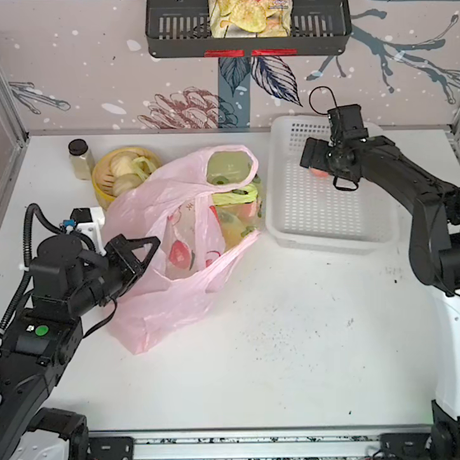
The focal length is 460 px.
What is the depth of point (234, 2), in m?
0.873
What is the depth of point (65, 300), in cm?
59.1
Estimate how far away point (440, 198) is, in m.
0.645
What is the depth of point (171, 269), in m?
0.905
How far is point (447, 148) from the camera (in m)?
1.211
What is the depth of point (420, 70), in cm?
117.3
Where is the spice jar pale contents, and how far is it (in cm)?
(79, 152), 106.3 cm
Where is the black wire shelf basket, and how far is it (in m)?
(178, 21), 0.958 m
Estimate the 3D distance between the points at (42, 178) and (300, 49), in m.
0.683
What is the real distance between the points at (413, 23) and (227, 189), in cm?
63.0
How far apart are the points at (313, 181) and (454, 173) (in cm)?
36.4
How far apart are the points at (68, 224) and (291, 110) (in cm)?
72.6
